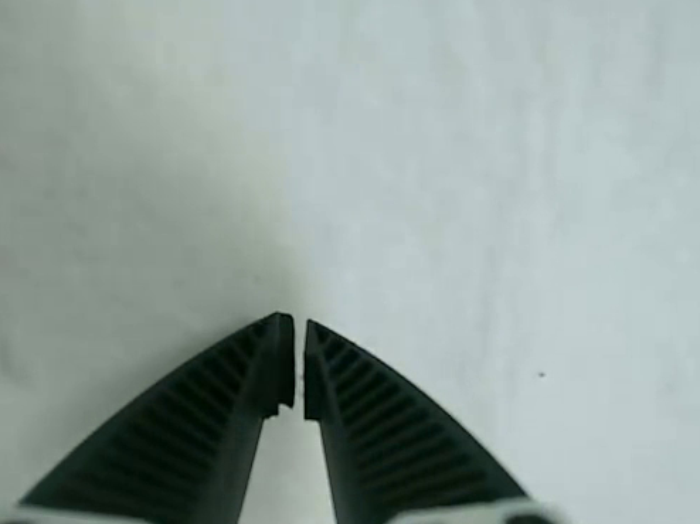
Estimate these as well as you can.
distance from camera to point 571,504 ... 13.7 centimeters
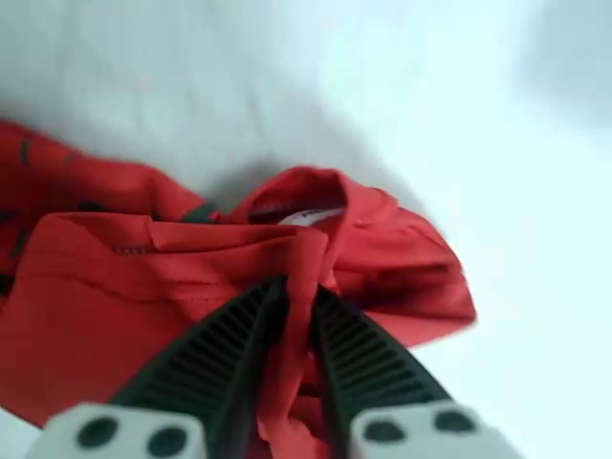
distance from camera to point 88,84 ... 12.6 centimeters
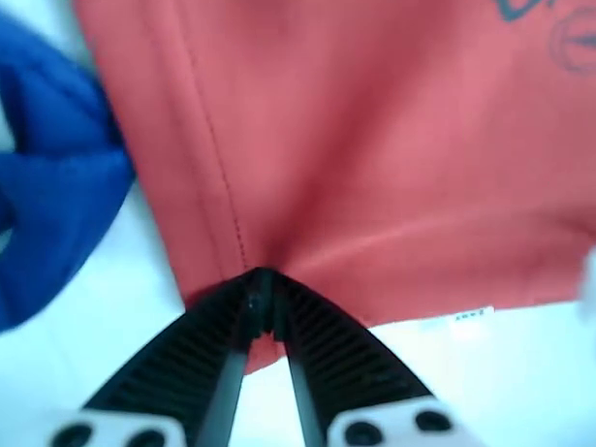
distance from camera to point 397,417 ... 7.8 centimeters
